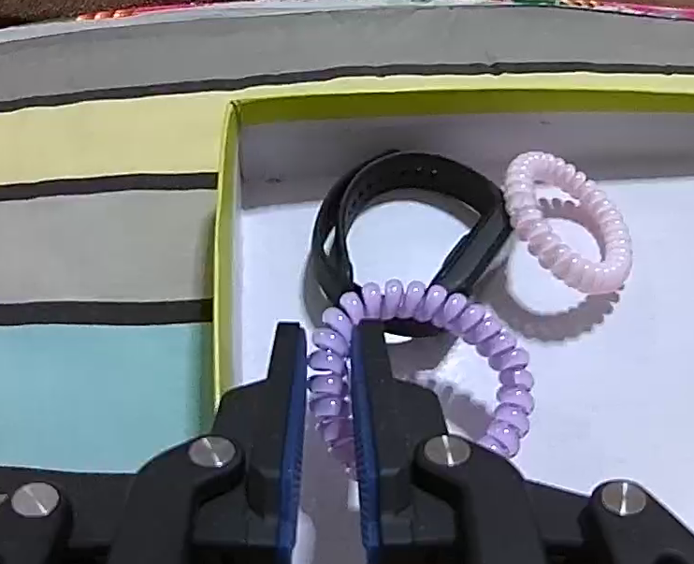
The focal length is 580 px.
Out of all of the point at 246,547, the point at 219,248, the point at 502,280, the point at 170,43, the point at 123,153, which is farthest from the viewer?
the point at 170,43

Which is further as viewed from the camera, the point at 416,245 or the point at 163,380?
the point at 416,245

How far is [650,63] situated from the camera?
0.814 ft

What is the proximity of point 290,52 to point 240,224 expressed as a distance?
0.314 ft

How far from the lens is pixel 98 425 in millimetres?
137

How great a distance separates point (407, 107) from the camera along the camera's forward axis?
6.88 inches

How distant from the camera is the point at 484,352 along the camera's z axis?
0.448 feet

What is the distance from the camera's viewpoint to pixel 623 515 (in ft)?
0.22

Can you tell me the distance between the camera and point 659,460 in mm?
139

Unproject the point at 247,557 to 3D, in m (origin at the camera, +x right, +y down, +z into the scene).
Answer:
(-0.013, 0.038, 0.072)

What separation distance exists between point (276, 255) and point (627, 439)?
115 mm

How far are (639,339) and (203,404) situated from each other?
0.418 ft

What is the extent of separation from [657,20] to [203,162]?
0.883 ft

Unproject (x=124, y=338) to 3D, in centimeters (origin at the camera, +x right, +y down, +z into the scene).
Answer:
(-6.2, 1.7, 15.3)

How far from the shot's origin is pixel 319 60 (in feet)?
0.75

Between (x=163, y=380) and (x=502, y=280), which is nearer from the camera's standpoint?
(x=163, y=380)

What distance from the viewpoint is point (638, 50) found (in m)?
0.25

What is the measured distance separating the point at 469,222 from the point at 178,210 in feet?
0.31

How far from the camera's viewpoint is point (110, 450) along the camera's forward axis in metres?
0.13

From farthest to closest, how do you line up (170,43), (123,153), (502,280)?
(170,43) > (123,153) > (502,280)

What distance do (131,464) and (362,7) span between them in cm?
22.4

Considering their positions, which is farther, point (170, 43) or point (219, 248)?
point (170, 43)

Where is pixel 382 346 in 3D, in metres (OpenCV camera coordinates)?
(0.007, 0.013, 0.113)
